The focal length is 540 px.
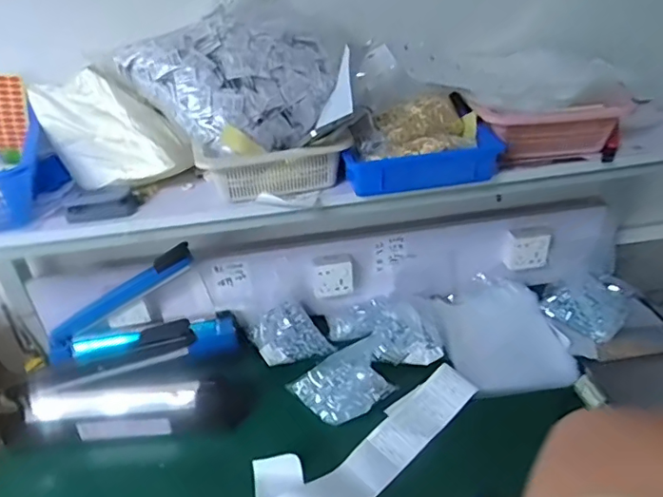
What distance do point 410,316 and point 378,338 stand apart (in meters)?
0.080

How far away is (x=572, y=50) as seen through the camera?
994 mm

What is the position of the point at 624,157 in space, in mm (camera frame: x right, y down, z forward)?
(479, -149, 906)

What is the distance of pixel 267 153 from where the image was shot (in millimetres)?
811

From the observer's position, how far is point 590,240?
3.839ft

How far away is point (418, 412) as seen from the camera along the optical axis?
1.004 metres

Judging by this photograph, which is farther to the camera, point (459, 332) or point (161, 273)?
point (459, 332)

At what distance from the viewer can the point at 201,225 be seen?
0.844 m

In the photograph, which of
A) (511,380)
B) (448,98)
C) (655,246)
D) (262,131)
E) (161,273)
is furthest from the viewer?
(655,246)

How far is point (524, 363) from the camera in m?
1.169

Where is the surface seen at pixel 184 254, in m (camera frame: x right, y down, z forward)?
(-0.288, 0.011, 1.040)

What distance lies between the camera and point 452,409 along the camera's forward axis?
1.011m

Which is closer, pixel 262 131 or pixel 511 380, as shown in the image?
pixel 262 131

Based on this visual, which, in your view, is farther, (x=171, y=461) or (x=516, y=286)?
(x=516, y=286)

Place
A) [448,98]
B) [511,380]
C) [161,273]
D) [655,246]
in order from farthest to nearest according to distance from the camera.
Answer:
[655,246] > [511,380] > [161,273] > [448,98]

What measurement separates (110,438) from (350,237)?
0.608 metres

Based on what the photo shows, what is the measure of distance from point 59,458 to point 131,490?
16.8 cm

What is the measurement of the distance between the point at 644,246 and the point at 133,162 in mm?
1296

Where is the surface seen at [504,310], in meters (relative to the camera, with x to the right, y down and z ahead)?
(0.382, 0.137, 1.206)

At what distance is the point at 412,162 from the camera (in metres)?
0.770

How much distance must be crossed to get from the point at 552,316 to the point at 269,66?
79.1 centimetres

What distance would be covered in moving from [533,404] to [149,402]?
698 mm

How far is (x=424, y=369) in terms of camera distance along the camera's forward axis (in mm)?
1079
